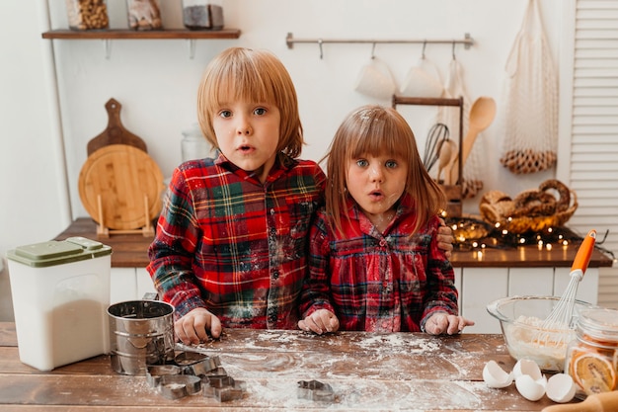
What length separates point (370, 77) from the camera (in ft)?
8.32

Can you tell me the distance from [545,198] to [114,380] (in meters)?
1.72

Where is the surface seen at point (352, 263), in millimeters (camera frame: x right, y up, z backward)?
(92, -119, -1495)

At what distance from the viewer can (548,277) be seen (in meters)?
2.25

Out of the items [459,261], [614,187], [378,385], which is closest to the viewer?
[378,385]

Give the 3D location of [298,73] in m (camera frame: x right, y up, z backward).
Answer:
(-0.04, 0.48, -2.61)

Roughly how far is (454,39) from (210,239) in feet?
4.83

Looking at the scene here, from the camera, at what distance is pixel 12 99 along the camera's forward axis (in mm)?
2625

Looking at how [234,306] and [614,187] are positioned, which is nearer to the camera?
[234,306]

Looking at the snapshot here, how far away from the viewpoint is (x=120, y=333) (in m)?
1.19

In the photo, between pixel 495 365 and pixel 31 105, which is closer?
pixel 495 365

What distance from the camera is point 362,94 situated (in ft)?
8.57

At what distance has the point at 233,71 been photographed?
138cm

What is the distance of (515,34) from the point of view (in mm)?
2566

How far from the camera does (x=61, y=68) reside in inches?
103

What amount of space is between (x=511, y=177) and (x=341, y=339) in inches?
61.2

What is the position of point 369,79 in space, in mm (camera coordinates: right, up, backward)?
(215, 447, -2537)

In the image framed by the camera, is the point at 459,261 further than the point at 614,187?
No

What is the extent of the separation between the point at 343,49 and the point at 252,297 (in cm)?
134

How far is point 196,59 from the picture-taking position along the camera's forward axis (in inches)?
103

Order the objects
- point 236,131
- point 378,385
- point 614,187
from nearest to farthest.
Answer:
point 378,385 → point 236,131 → point 614,187

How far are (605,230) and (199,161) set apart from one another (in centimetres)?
177

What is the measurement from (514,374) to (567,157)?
1662 millimetres
